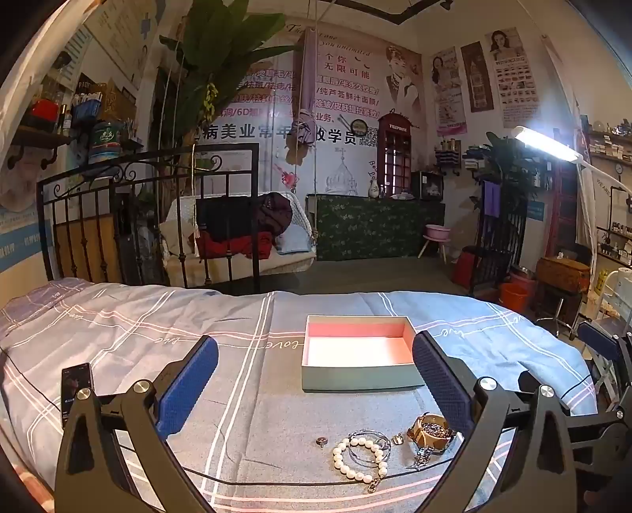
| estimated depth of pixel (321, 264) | 262.3 cm |
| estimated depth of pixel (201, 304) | 59.1 cm |
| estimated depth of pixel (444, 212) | 310.5 cm |
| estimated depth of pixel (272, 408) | 29.1 cm |
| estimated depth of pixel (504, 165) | 185.9 cm |
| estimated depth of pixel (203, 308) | 57.5 cm |
